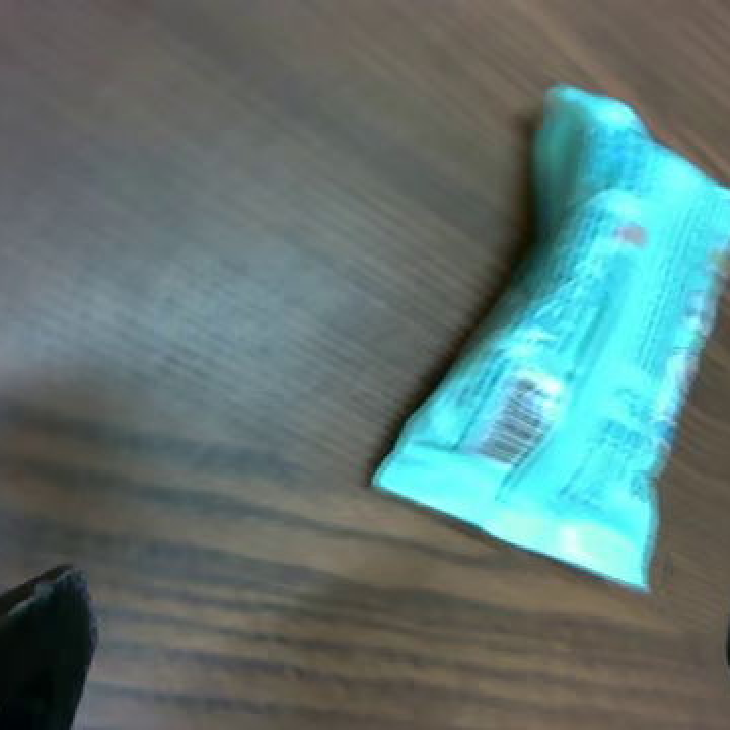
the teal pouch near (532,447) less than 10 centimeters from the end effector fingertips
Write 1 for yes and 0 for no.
1
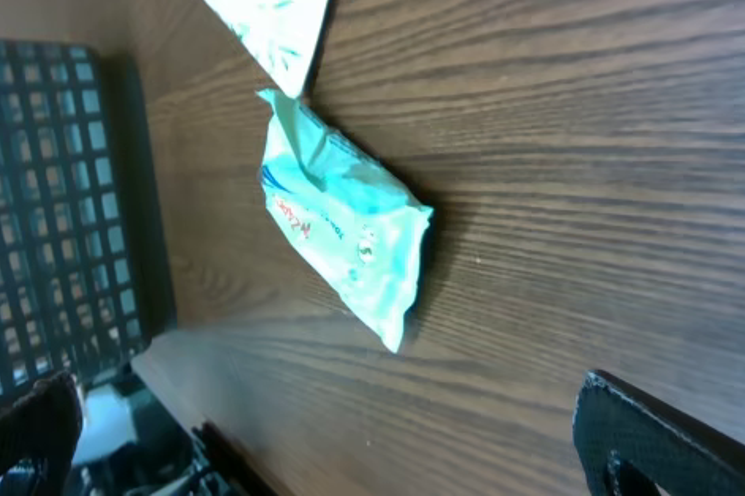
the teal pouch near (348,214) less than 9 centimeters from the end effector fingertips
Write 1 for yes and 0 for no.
0
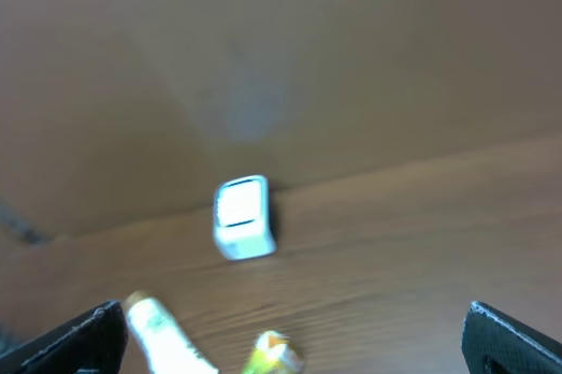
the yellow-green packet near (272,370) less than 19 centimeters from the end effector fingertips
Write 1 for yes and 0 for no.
0
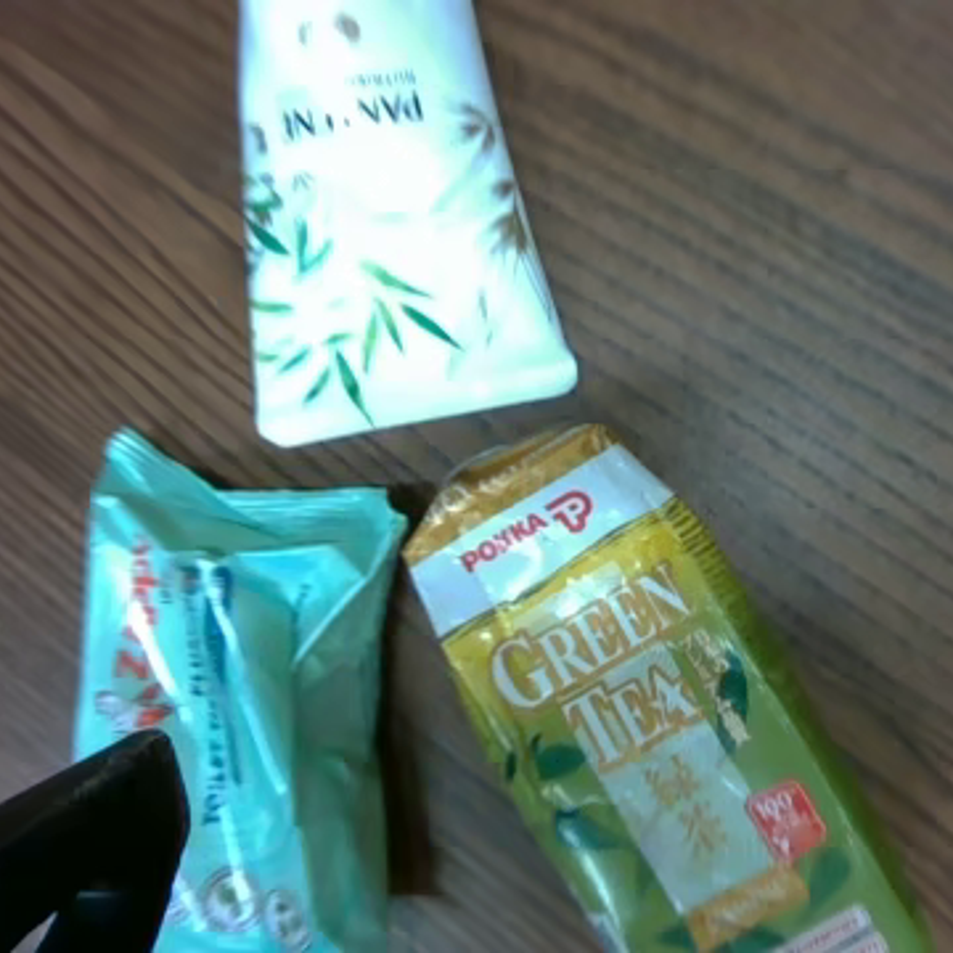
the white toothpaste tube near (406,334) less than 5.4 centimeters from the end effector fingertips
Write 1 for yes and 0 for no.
0
